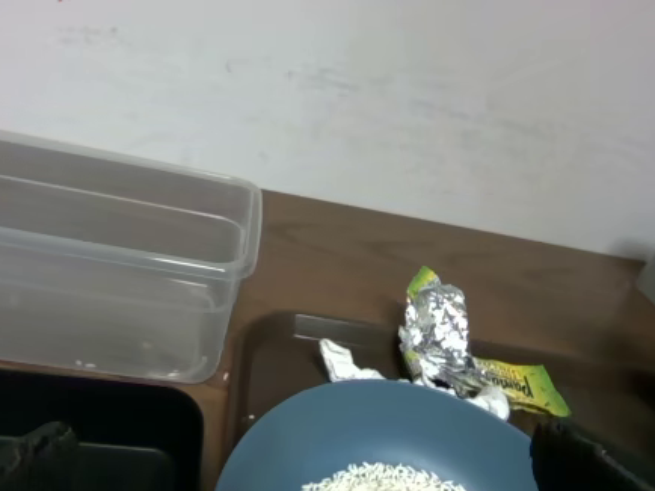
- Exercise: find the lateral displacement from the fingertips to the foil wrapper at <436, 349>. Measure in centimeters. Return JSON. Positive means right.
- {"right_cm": 9.7}
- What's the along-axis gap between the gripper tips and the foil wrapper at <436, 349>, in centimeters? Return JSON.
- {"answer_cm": 22.8}
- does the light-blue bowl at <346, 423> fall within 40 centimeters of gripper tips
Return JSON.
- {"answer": true}
